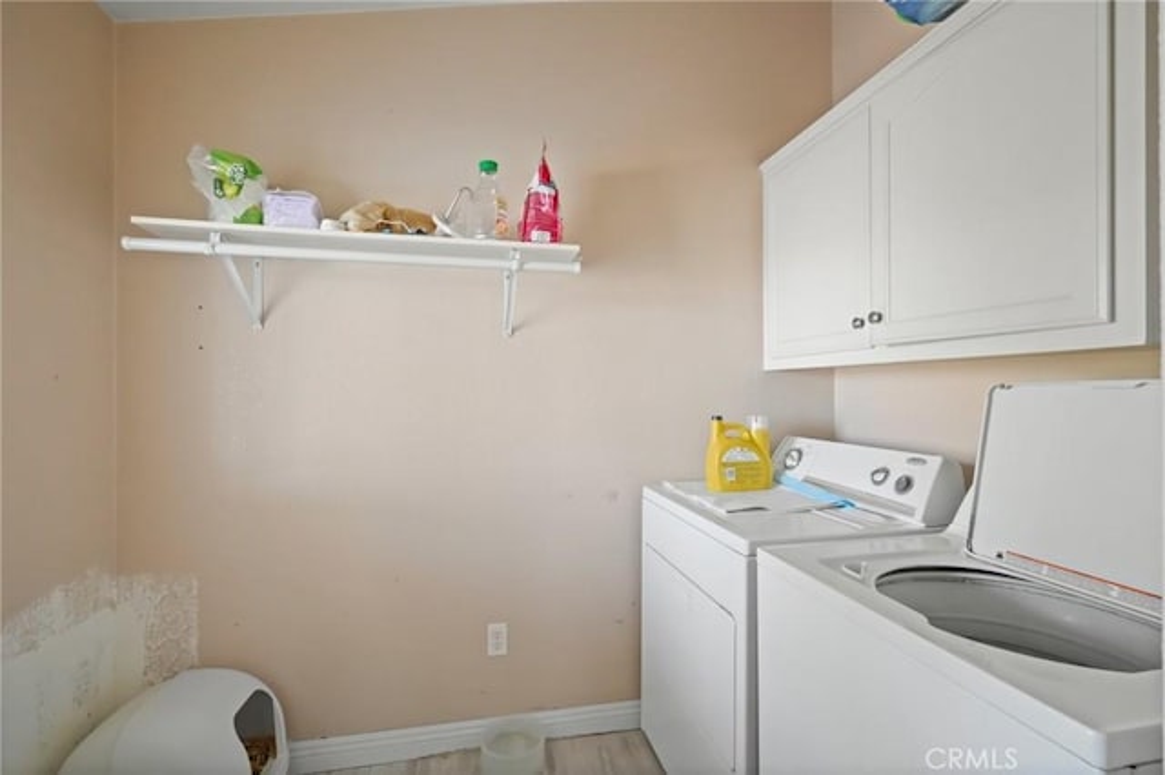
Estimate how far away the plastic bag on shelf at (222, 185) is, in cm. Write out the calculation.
Endpoints: (192, 183), (267, 183)
Actual size: about 22.6 cm
Apparent size = 267 - 192 = 75 px
Focal length: about 530 px
Distance from the camera = focal length * actual size / apparent size = 530 * 22.6 / 75 = 159.7 cm
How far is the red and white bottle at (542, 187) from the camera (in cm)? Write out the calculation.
Endpoints: (544, 143), (544, 243)
Actual size: about 32.6 cm
Apparent size = 243 - 143 = 100 px
Distance from the camera = focal length * actual size / apparent size = 530 * 32.6 / 100 = 172.8 cm
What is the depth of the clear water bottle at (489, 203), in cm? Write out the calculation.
Endpoints: (489, 158), (489, 238)
Actual size: about 27.0 cm
Apparent size = 238 - 158 = 80 px
Distance from the camera = focal length * actual size / apparent size = 530 * 27.0 / 80 = 178.9 cm
